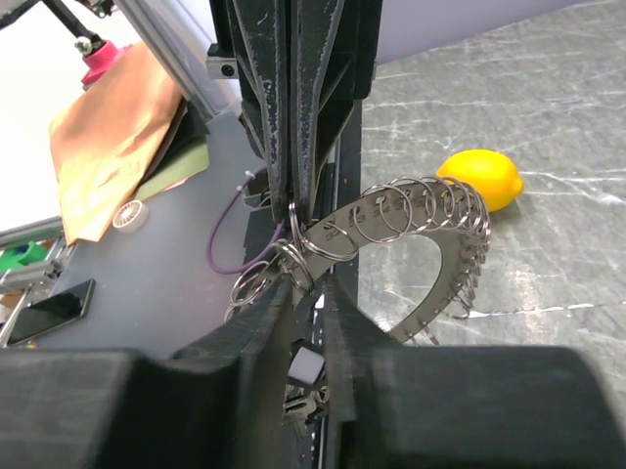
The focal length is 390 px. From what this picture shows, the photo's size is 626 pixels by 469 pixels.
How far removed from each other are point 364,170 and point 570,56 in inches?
12.83

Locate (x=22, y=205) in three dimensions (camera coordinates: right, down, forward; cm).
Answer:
(-66.7, -6.0, 85.0)

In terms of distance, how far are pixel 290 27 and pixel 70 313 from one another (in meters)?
0.616

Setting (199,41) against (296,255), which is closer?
(296,255)

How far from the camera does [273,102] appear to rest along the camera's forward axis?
12.7cm

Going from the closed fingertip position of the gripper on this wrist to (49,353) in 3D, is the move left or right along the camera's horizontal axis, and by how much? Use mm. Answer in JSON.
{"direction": "left", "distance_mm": 19}

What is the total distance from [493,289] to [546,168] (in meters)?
0.166

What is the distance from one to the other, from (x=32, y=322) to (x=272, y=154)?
2.207 ft

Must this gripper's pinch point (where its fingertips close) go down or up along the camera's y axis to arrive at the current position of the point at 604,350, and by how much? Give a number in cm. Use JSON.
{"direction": "down", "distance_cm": 7.7}

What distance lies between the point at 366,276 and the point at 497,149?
0.757ft

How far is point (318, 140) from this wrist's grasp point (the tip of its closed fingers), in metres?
0.059

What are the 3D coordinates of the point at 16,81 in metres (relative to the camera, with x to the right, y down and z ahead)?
(-0.905, -0.450, 1.131)

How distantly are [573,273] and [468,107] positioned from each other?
28.6 cm

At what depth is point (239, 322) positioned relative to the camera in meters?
0.093

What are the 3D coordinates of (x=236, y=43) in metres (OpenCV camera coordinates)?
(-0.036, -0.080, 0.162)

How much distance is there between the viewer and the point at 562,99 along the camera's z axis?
48.4cm

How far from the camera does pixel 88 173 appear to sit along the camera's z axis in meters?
0.737

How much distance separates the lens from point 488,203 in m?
0.394

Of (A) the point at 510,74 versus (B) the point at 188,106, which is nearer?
(A) the point at 510,74

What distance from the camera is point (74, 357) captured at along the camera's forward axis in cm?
3.4

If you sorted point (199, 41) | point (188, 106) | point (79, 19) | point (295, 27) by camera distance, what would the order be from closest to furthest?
point (295, 27) < point (199, 41) < point (188, 106) < point (79, 19)

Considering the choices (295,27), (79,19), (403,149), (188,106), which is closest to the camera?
(295,27)

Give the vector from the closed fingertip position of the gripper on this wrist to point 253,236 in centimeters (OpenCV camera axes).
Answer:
(-8.7, -1.3, 38.5)

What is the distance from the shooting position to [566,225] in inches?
15.05

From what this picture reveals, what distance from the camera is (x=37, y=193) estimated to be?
0.846m

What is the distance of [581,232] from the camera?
0.372m

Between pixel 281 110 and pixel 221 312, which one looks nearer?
pixel 281 110
